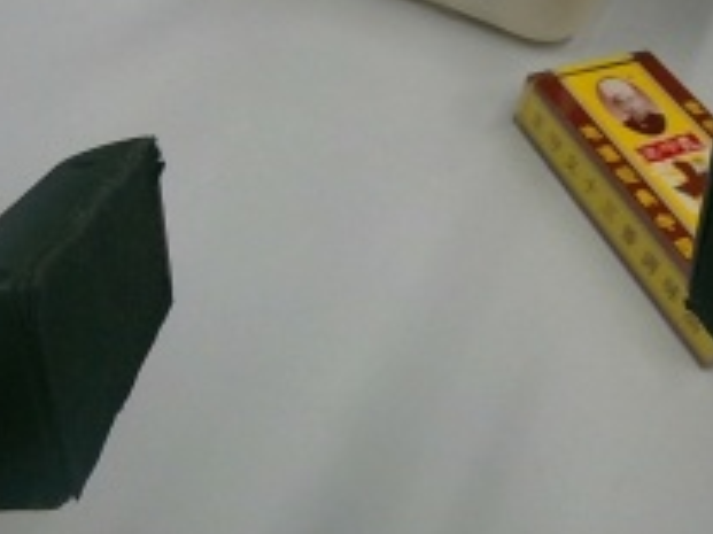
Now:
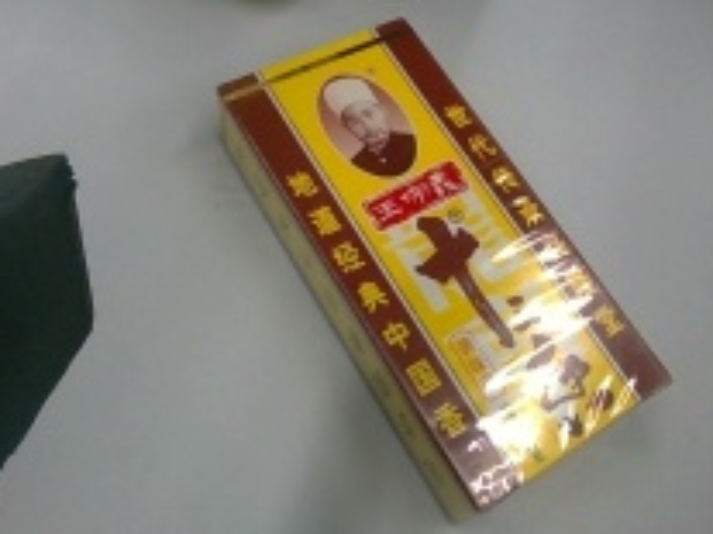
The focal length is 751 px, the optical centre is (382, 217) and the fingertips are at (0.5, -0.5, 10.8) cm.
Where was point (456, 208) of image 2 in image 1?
[698, 158]
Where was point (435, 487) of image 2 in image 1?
[687, 336]
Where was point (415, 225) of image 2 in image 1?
[671, 164]
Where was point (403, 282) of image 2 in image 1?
[666, 193]
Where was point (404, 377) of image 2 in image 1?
[673, 247]
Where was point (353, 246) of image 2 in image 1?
[629, 169]
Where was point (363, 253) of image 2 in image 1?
[637, 174]
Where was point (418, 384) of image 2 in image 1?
[684, 250]
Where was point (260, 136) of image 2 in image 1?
[559, 103]
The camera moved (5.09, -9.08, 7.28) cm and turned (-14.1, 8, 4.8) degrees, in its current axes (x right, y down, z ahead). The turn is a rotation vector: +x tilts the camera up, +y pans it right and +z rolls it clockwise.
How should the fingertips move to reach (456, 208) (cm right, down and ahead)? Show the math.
Same point in image 1: (698, 158)
Lens distortion: small
Without the rotation = (698, 158) rotated by (14.1, -8, -4.8) degrees = (580, -51)
Shift in y = -51 − 208 = -259 px
Pixels from centre = -51 − 217 = -268 px
Depth = (focal length × move down − pixels from centre × move ahead) ÷ shift = (751 × (-9.08) − (-268) × 7.28) ÷ (-259) = (-6819.08 − (-1951.04)) ÷ (-259) = -4868.04 ÷ (-259) = 18.8 cm
Right of the camera = (x − centre x) × depth ÷ focal length = (456 − 382) × 18.8 ÷ 751 = 1.9 cm
Down from the camera = (y − centre y) × depth ÷ focal length = (208 − 217) × 18.8 ÷ 751 = -0.2 cm
From the fingertips = (right, down, depth) − fingertips = (1.9, -0.2, 18.8) − (0.5, -0.5, 10.8) = (1.4, 0.3, 8.0) cm
Between the fingers? no
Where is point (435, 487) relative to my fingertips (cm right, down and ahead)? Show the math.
Same point in image 1: (687, 336)
Lens distortion: small
Without the rotation = (687, 336) rotated by (14.1, -8, -4.8) degrees = (570, 128)
Shift in y = 128 − 487 = -359 px
Pixels from centre = 128 − 217 = -89 px
Depth = (focal length × move down − pixels from centre × move ahead) ÷ shift = (751 × (-9.08) − (-89) × 7.28) ÷ (-359) = (-6819.08 − (-647.92)) ÷ (-359) = -6171.16 ÷ (-359) = 17.2 cm
Right of the camera = (x − centre x) × depth ÷ focal length = (435 − 382) × 17.2 ÷ 751 = 1.2 cm
Down from the camera = (y − centre y) × depth ÷ focal length = (487 − 217) × 17.2 ÷ 751 = 6.2 cm
From the fingertips = (right, down, depth) − fingertips = (1.2, 6.2, 17.2) − (0.5, -0.5, 10.8) = (0.7, 6.7, 6.4) cm
Between the fingers? no
